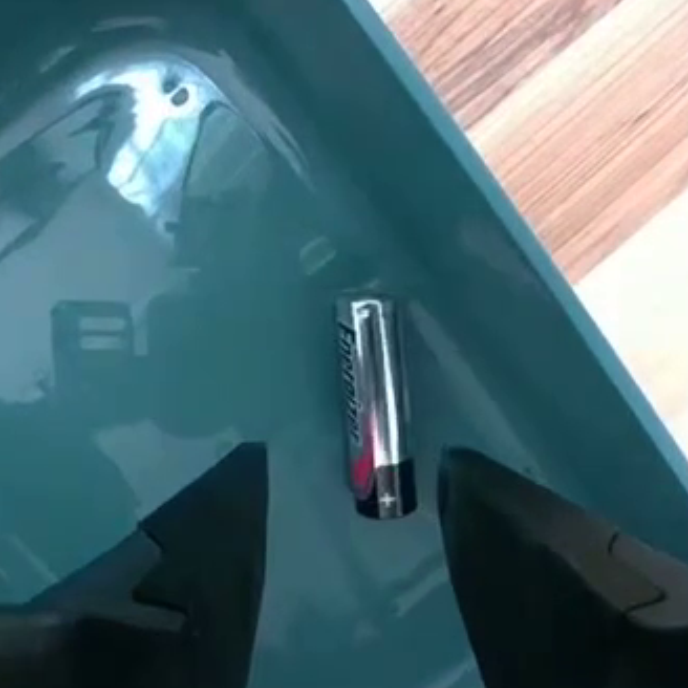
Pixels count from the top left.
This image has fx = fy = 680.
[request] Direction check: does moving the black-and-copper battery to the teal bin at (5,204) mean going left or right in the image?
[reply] left
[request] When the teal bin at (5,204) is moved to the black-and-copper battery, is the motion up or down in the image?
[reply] down
